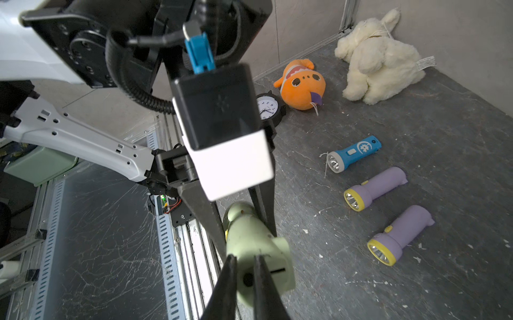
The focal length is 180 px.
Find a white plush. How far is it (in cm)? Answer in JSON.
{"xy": [382, 59], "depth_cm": 41.4}
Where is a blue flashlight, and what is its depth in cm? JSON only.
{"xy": [341, 158], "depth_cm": 40.1}
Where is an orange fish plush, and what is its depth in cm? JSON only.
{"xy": [302, 82], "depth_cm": 46.3}
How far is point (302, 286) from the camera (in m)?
0.357
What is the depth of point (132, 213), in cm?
52.2
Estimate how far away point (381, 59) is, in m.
0.413
